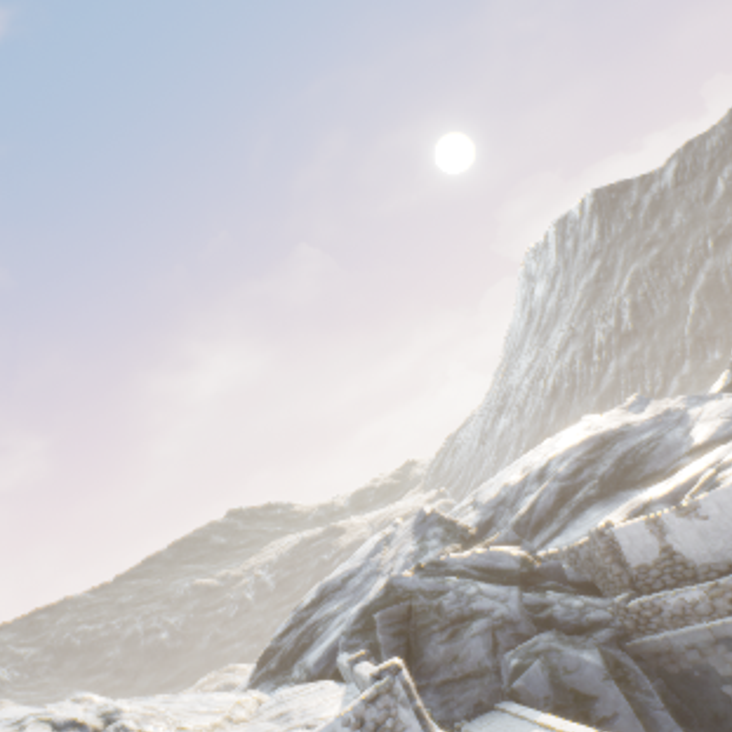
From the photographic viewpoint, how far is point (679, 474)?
104 ft

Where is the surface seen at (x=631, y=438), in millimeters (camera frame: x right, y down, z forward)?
(12221, 3461, 36899)

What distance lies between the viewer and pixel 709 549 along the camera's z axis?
72.5 ft

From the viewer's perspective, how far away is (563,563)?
27.7 m

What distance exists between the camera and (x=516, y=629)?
2406cm

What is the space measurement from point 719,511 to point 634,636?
15.7 feet

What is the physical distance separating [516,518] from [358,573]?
24.8 feet

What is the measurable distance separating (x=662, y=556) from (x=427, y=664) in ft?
26.6

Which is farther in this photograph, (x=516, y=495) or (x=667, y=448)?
(x=516, y=495)

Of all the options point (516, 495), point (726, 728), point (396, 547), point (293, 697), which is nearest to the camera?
point (726, 728)

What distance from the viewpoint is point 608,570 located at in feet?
81.4

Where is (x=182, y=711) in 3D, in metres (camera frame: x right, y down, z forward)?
(-6.63, 12.28, 26.34)

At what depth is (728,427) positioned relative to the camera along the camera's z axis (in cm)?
3382

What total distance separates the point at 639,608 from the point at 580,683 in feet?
9.35

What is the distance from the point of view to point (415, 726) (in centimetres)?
1556

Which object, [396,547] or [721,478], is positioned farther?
[396,547]

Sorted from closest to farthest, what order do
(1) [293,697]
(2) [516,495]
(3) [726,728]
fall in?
(3) [726,728], (1) [293,697], (2) [516,495]

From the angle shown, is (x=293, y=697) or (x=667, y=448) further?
(x=667, y=448)

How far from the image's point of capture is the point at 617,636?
23.6m

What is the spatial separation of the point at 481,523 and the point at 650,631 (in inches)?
572

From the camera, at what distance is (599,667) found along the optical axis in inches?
879

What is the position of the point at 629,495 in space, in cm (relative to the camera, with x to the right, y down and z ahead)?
(1067, 539, 3254)

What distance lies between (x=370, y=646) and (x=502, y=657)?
5.22 m
